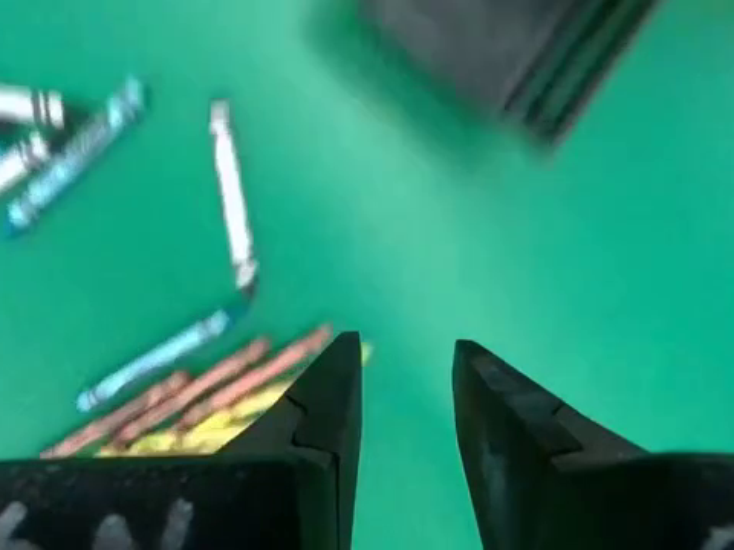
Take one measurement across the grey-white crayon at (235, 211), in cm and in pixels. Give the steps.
Actual size ≈ 9.5 cm
Edge pixels: (216, 99), (248, 288)
Size in pixels = √((248 − 216)² + (288 − 99)²) = 192 px
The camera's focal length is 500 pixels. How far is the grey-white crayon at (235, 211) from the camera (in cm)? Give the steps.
Depth = focal length × actual size / size in pixels = 500 × 9.5 / 192 = 24.7 cm
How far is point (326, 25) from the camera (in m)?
0.248
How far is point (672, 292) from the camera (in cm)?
31.2
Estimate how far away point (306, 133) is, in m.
0.254
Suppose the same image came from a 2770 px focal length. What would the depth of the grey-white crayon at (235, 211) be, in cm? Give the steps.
Depth = focal length × actual size / size in pixels = 2770 × 9.5 / 192 = 137.1 cm
